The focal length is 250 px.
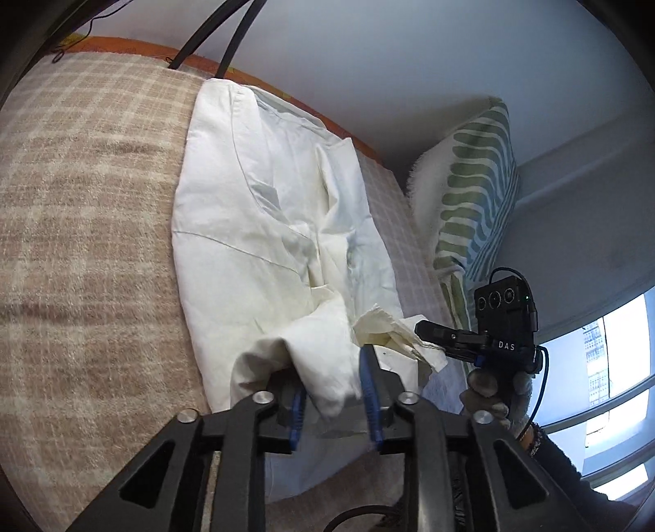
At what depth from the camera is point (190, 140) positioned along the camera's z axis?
17.0 cm

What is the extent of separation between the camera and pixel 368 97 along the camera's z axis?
429 millimetres

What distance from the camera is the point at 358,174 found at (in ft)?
1.11

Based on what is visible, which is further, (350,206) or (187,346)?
(350,206)

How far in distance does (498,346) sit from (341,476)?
0.588 feet

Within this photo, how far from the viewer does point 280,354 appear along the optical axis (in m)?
0.09

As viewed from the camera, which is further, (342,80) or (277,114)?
(342,80)

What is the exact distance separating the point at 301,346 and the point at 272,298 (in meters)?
0.09

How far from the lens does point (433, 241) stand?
0.58 meters

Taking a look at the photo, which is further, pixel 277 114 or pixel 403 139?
pixel 403 139

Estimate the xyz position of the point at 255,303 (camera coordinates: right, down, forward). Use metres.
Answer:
(-0.049, 0.013, 0.158)

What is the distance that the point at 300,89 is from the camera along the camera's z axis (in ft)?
1.24

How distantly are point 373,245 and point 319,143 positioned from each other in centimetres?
16.9

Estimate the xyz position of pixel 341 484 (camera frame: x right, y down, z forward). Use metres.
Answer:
(0.010, 0.171, 0.164)

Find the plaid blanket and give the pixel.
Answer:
[82, 254]

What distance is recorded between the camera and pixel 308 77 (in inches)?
13.95

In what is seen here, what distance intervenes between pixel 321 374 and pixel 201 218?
130mm

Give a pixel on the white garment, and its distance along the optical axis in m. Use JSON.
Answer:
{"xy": [254, 229], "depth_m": 0.172}

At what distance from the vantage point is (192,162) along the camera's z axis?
161 mm
